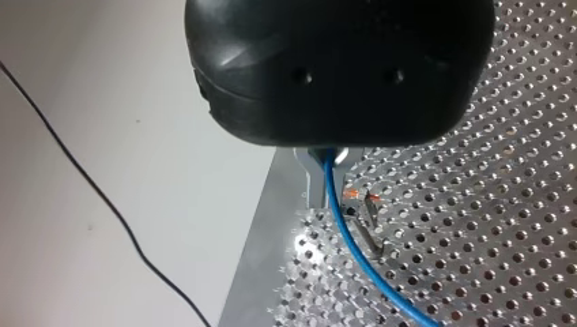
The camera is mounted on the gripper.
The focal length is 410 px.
Measured from the camera, the point at <452, 169> is 39.6 centimetres away.
Measured from the camera, the point at <497, 237> is 36.4 centimetres away.
Measured from the camera, the point at <481, 183> is 38.6 centimetres away.
Measured from the camera, the point at <411, 214> is 39.2 centimetres away.
Measured from the camera, the point at <388, 229> is 39.4 centimetres away.
Measured from the camera, the point at <426, 265> is 37.3 centimetres away.
Measured from the camera, the point at <463, 304> is 35.3 centimetres away.
distance from the point at <388, 229> to the point at <452, 169> is roughly 8.4 centimetres
